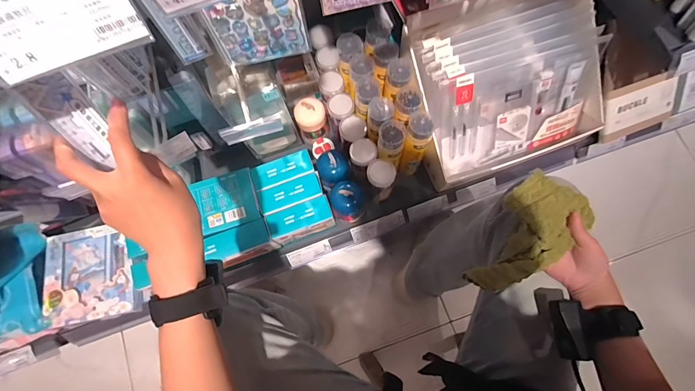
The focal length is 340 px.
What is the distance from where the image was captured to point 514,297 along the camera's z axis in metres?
0.501

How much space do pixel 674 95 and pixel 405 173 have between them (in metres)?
0.602

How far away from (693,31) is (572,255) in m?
0.404

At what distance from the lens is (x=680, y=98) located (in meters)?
0.752

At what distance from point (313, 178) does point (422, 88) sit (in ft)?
0.859

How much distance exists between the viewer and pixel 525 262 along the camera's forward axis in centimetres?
43.5

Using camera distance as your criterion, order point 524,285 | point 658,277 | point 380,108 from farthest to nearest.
point 658,277 → point 380,108 → point 524,285

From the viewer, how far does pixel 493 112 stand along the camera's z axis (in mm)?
682

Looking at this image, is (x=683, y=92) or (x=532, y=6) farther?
(x=683, y=92)

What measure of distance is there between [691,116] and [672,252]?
0.388 meters

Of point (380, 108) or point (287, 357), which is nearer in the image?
point (287, 357)

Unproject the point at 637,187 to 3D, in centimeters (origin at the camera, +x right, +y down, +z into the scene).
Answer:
(88.7, -2.6, 104.6)

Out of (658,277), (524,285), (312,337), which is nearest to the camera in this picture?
(524,285)

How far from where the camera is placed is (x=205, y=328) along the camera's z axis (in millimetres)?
314

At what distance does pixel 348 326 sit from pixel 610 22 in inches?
32.44

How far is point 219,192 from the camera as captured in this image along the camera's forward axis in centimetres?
67.4

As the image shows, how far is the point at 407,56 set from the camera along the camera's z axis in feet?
2.011

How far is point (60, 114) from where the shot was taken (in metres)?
0.266

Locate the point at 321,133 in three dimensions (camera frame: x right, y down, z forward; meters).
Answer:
(-0.058, -0.137, 0.755)

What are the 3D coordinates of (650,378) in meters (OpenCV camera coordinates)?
(0.344, 0.208, 0.389)

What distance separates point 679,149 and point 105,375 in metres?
1.661

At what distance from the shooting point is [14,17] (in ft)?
0.540
